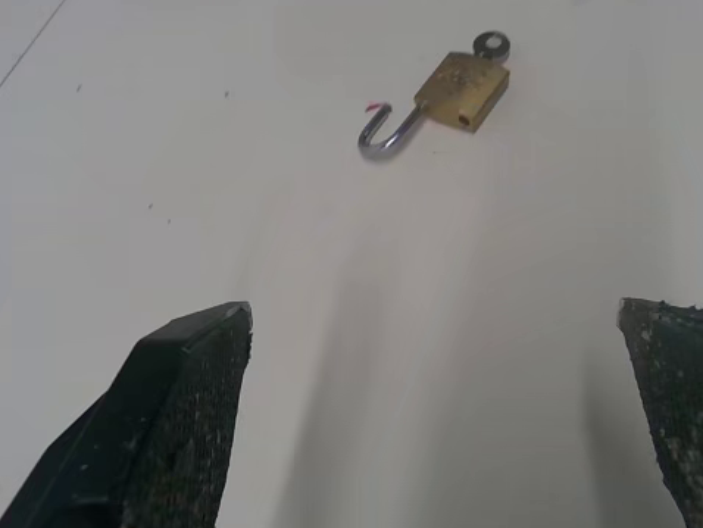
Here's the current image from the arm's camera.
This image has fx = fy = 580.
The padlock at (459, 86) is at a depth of 190 millimetres.
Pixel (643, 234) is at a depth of 148 millimetres.
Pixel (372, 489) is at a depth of 143 millimetres.
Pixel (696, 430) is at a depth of 74 millimetres.
